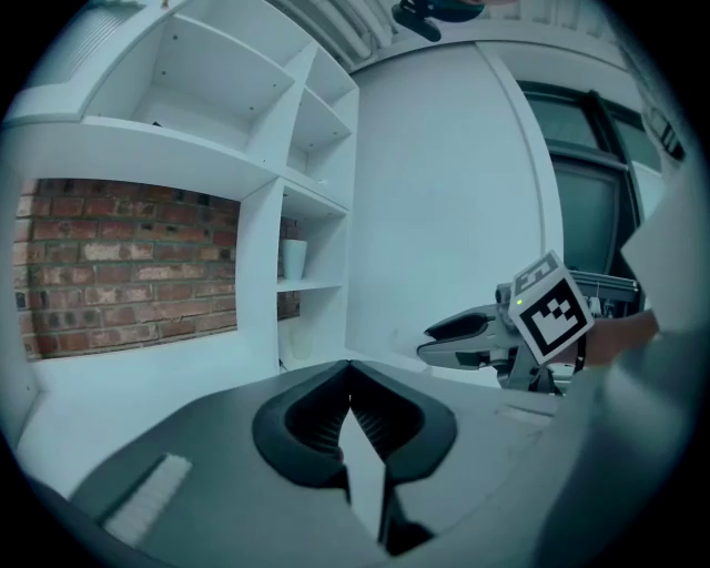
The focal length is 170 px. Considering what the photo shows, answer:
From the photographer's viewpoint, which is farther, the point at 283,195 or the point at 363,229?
the point at 363,229

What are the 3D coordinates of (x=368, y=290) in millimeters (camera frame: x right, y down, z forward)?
(94, 48, 913)

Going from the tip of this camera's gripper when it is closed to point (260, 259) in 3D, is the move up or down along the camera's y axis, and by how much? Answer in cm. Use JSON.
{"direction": "up", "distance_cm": 10.7}

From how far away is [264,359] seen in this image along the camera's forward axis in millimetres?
385

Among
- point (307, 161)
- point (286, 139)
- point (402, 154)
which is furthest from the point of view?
point (402, 154)

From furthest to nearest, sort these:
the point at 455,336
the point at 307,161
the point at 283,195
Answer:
the point at 307,161 > the point at 283,195 > the point at 455,336

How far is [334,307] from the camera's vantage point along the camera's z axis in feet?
1.97

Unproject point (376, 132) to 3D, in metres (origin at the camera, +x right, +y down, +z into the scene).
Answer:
(0.155, -0.930, 0.835)

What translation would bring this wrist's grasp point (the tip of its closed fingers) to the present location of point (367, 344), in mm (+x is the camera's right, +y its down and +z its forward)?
(84, 312, 819)

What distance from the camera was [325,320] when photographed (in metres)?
0.63

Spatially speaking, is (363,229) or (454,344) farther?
(363,229)

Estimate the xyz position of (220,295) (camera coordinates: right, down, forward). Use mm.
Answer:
(-465, 51, 503)

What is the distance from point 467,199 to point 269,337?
924 millimetres

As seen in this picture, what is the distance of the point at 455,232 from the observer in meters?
0.67

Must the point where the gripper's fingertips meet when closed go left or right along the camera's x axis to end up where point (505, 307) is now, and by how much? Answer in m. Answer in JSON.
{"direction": "right", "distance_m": 0.170}

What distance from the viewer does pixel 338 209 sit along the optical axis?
518 millimetres

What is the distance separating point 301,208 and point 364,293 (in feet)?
1.89

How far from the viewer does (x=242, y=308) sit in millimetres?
447

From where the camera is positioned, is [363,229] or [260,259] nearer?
[260,259]

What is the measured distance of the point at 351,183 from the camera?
0.55 m

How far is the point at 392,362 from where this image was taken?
852mm

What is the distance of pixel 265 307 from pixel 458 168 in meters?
0.97

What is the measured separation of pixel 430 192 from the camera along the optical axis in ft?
2.34

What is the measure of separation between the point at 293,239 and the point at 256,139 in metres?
0.45

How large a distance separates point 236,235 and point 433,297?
0.86m

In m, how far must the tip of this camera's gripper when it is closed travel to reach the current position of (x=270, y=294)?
0.31

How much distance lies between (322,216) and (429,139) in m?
0.74
